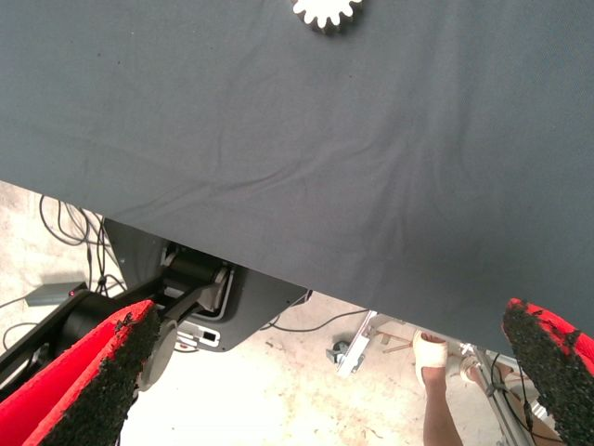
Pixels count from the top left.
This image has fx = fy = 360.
The nearer to the camera, of the surface at (287,338) and the surface at (135,27), is the surface at (135,27).
In the comparison between the surface at (295,40) and the surface at (347,268), the closer to the camera is the surface at (295,40).
The surface at (309,371) appears at a camera distance of 1.411 meters.
Given the surface at (349,35) and the surface at (221,313), the farther one from the lens is the surface at (221,313).
